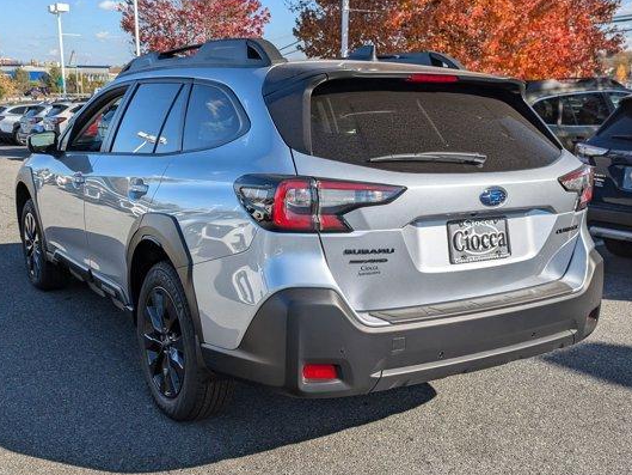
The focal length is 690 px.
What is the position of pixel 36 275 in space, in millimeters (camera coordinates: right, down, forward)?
(-2361, 323, 5811)

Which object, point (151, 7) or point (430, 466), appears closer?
point (430, 466)

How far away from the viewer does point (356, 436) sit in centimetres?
331

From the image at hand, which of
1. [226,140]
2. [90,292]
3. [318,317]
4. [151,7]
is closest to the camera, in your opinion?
[318,317]

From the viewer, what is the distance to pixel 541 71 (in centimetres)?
1595

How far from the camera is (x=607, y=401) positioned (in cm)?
368

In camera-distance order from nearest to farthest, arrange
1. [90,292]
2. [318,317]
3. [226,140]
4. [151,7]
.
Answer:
[318,317], [226,140], [90,292], [151,7]

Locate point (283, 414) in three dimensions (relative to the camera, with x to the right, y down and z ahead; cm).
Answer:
(-16, 90, 353)

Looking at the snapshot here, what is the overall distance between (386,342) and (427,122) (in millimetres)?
1001

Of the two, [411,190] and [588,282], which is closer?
[411,190]

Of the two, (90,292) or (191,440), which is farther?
(90,292)

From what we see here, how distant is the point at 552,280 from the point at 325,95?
1.37 meters

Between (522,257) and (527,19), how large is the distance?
13.8m

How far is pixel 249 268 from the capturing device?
107 inches

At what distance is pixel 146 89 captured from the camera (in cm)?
406

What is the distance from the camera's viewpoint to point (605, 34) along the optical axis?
845 inches

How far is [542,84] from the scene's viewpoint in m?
10.4

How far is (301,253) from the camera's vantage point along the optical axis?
8.61 ft

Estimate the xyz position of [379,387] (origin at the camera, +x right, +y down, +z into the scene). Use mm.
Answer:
(250, 589, 2732)

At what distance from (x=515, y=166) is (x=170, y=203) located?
1.61m

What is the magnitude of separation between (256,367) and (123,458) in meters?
0.85

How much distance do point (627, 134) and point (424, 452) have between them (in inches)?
156

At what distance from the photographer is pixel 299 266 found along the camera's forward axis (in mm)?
2621
